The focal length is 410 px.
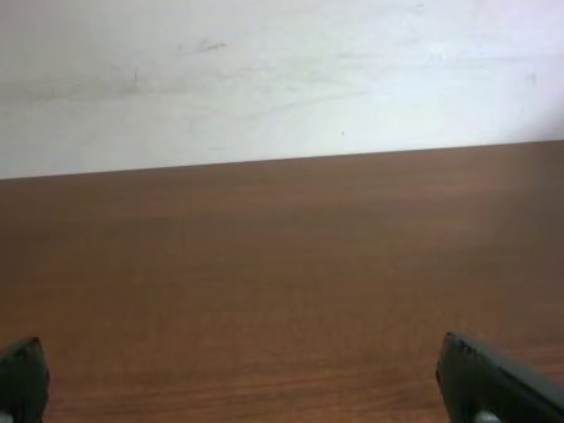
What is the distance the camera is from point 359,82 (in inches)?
23.11

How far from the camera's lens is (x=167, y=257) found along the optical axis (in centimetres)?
41.9

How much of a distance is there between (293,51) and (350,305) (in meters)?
0.36

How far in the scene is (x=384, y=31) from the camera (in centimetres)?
55.6

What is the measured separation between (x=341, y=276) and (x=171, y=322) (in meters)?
0.16

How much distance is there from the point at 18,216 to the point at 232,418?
1.365 ft

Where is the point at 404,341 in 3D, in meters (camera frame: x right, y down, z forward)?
(0.094, 0.100, 0.320)

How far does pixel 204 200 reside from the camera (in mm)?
525

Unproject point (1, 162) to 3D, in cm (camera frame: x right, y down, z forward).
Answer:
(-44.0, -7.6, 59.6)

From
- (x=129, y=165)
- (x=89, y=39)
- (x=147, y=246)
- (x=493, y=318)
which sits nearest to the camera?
(x=493, y=318)

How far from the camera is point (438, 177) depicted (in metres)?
0.56

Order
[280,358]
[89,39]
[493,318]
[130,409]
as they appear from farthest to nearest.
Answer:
[89,39]
[493,318]
[280,358]
[130,409]

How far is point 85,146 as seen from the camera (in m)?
0.59

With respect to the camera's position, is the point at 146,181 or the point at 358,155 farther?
the point at 358,155

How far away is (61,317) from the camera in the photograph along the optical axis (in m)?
0.34

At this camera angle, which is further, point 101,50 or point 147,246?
point 101,50

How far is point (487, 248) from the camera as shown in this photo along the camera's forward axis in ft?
1.39

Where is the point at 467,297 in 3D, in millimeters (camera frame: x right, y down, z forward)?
(158, 74, 362)

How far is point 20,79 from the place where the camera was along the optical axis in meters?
0.54

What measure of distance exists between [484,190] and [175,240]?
15.15 inches

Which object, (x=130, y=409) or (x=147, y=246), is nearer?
(x=130, y=409)

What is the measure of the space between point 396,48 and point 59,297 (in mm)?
518

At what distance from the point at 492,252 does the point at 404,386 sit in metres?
0.20
